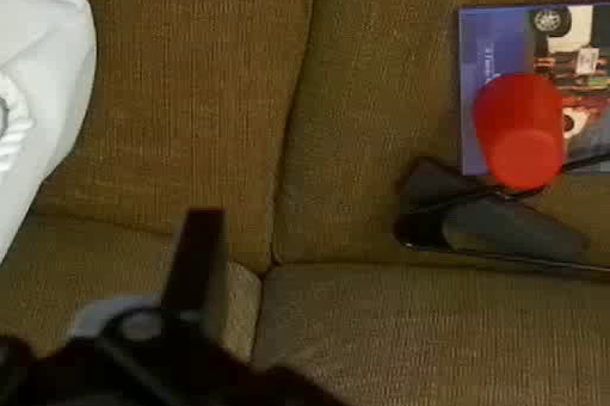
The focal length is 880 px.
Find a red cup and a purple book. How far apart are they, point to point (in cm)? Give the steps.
Red cup: at (516, 109), depth ≈ 69.0 cm
Purple book: at (579, 43), depth ≈ 70.8 cm
Offset in the image plane ≈ 7.8 cm
Depth offset = 70.8 - 69.0 = 1.8 cm
Distance = √(offset in the image plane² + depth offset²) = √(7.8² + 1.8²) = 8.0 cm
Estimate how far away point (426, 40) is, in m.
0.728
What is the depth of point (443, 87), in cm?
74.5
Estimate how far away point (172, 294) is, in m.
0.127
